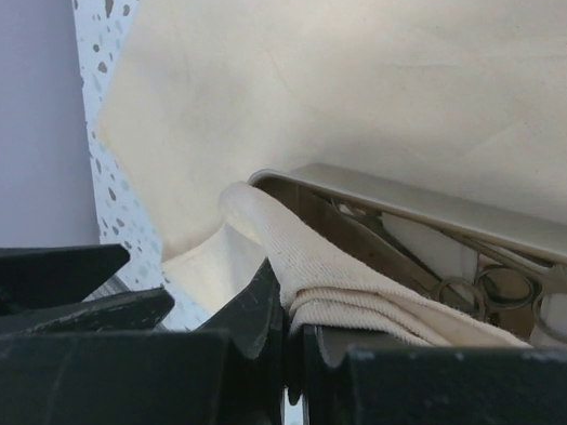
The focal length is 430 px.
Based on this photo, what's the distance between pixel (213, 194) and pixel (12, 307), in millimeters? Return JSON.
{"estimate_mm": 184}
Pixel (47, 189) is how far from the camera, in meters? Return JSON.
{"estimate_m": 0.590}
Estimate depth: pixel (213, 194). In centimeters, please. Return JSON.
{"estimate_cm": 38.0}
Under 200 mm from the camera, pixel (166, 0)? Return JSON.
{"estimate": false}
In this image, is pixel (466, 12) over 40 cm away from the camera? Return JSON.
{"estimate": false}
